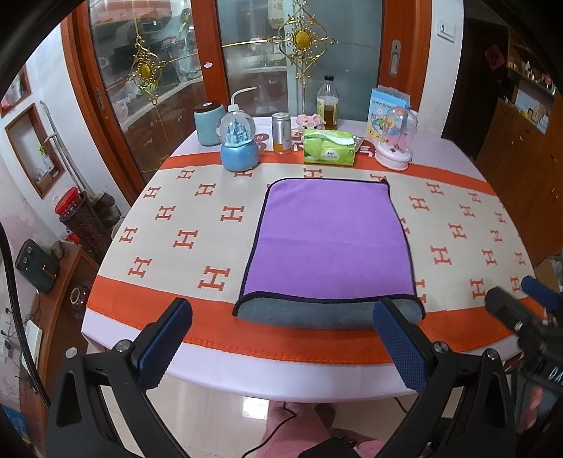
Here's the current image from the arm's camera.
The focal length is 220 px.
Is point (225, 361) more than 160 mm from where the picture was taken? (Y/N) Y
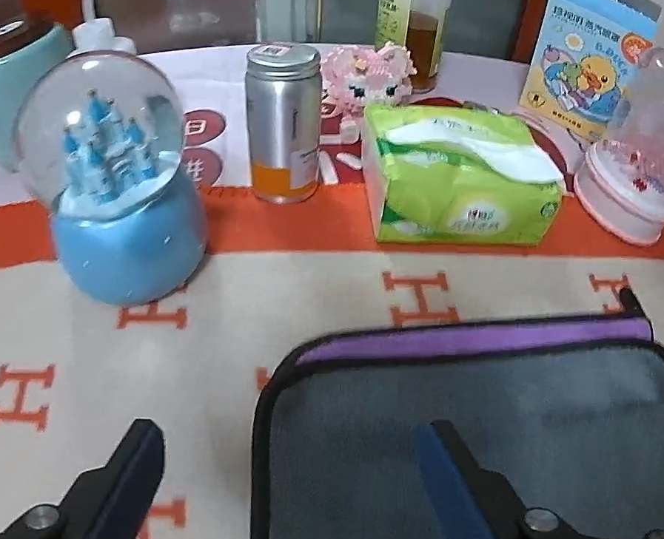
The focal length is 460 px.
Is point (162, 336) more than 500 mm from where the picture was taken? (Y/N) N
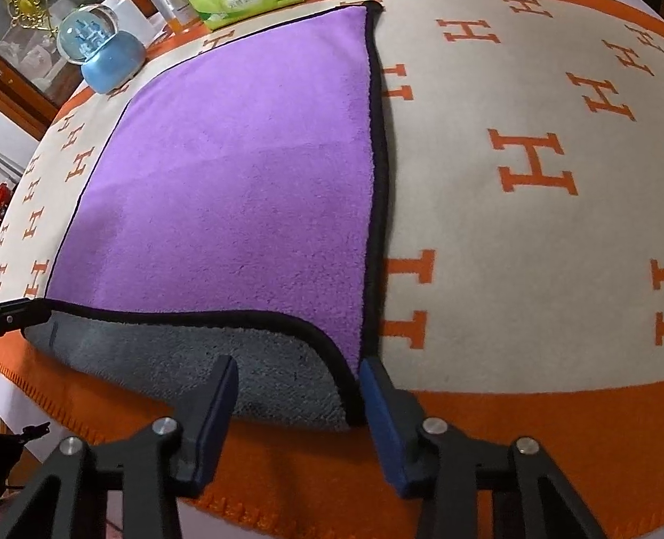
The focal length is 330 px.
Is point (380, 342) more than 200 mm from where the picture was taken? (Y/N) N
